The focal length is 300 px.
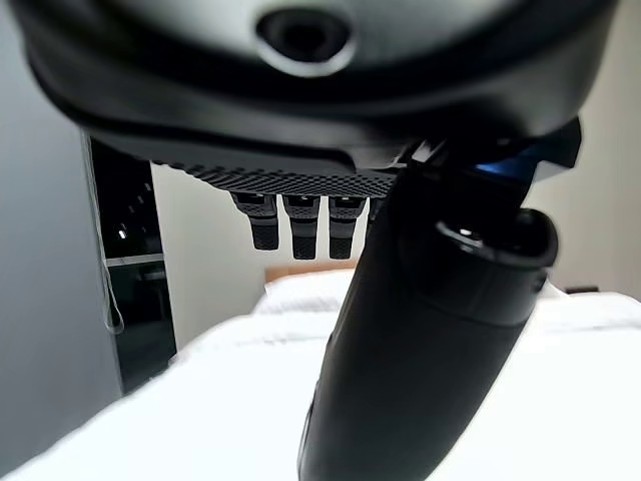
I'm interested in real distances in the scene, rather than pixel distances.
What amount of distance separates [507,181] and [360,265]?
0.037 m

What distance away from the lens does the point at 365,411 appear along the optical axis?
8.0 cm

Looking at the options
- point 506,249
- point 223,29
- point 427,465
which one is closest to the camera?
point 223,29

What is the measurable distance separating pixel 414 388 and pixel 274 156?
0.204 ft

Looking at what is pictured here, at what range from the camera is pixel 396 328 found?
6.8cm

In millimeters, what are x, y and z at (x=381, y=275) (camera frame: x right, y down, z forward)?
(11, 5, 70)

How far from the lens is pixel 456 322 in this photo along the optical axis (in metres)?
0.064

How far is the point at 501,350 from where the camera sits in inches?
2.65

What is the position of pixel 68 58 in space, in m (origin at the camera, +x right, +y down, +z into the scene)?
(-0.041, -0.030, 0.046)

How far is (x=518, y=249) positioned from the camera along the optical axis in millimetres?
61

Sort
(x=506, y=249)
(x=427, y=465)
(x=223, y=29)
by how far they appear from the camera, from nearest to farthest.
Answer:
(x=223, y=29), (x=506, y=249), (x=427, y=465)

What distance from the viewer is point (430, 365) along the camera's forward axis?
6.9 centimetres

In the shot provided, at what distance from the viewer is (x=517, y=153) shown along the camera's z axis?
0.200 ft

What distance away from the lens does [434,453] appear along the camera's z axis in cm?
8.3

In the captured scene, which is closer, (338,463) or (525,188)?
(525,188)

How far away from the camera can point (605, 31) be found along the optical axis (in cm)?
4.5

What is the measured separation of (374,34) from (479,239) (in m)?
0.041

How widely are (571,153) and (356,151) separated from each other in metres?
0.044

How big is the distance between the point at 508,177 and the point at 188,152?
0.217ft

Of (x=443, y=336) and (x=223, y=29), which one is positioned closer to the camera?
(x=223, y=29)

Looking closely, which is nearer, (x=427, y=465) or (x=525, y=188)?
(x=525, y=188)

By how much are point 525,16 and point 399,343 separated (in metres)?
0.060

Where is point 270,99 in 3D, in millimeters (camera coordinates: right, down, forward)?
(-10, -24, 48)
